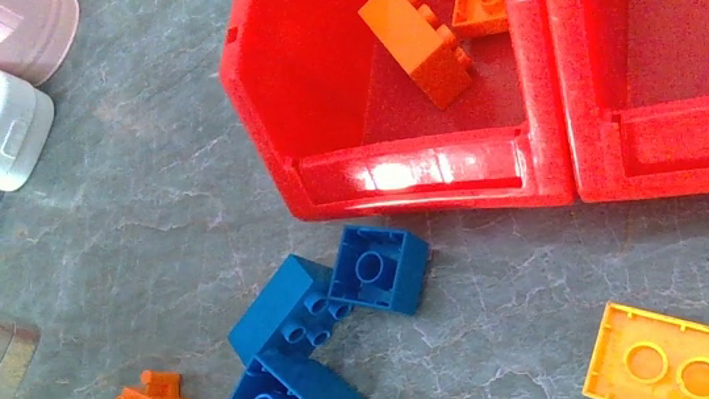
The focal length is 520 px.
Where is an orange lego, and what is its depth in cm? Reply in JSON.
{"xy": [425, 48], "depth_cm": 20.6}
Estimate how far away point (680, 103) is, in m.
0.142
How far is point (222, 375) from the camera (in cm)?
26.2
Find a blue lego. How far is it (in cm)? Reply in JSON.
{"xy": [382, 262], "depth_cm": 20.5}
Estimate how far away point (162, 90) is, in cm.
35.0
